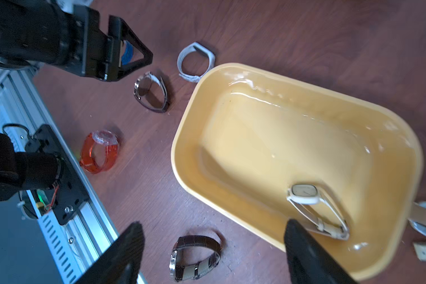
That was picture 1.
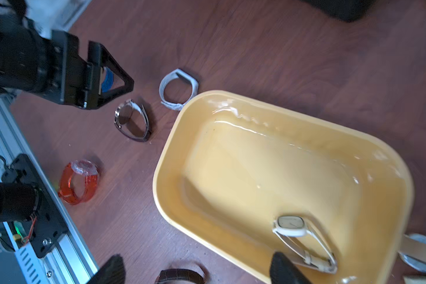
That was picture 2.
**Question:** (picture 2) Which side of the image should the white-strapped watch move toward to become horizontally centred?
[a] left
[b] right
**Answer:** a

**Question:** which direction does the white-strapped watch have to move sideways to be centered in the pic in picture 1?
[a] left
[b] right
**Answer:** a

